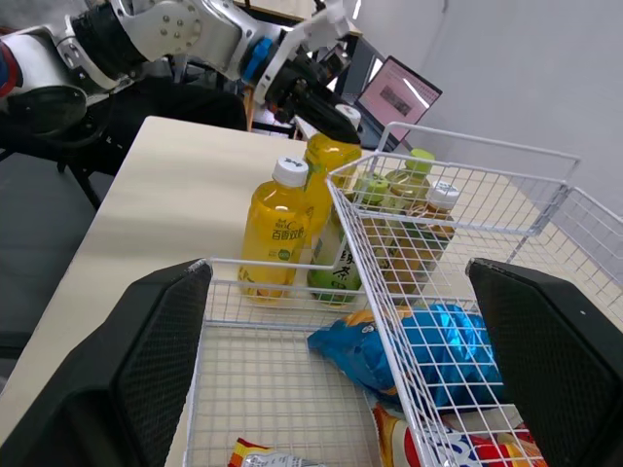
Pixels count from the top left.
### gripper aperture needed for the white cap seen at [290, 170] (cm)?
2.7

